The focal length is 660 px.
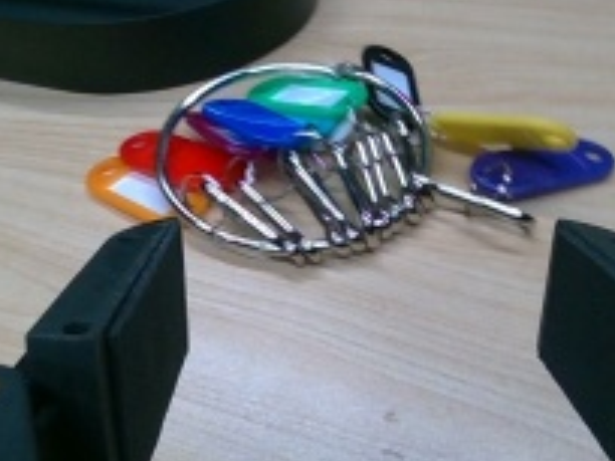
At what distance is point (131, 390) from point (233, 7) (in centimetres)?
20.4

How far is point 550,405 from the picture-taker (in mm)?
151

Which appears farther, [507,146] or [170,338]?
[507,146]

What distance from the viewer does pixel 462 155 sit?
0.708ft

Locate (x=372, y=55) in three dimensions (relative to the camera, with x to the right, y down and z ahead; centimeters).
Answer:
(2.5, -6.6, 24.9)

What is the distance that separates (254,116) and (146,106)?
0.188 ft

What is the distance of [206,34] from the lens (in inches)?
9.87

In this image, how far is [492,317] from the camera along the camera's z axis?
17.0cm

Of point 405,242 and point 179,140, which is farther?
point 179,140

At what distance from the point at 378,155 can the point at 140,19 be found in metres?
0.10

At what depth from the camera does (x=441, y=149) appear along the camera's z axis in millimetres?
219

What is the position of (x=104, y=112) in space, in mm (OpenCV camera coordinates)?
(-77, -45, 250)

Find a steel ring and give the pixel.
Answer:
(339, 155)

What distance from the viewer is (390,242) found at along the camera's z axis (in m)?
0.19

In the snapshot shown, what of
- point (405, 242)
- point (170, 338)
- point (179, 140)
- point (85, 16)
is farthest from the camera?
point (85, 16)

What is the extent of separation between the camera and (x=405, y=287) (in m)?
0.18

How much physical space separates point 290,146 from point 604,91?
0.12 metres

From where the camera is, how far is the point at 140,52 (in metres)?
0.25
